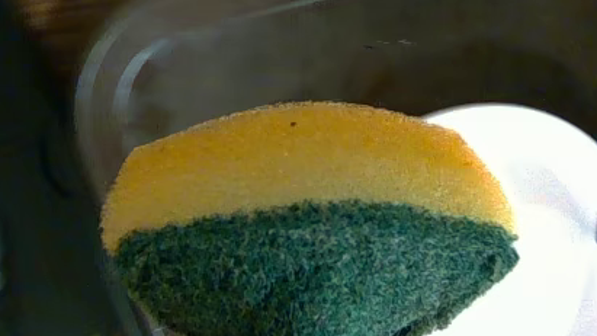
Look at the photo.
farther from viewpoint the white plate @ (x=546, y=287) vs point (x=371, y=329) = the white plate @ (x=546, y=287)
point (x=320, y=265) ↔ point (x=240, y=99) distance = 14.0 centimetres
the yellow-and-green sponge @ (x=307, y=239) depth (from camera) = 6.2 centimetres
point (x=488, y=29) range from camera = 20.6 centimetres
distance camera to point (x=199, y=12) = 18.2 centimetres
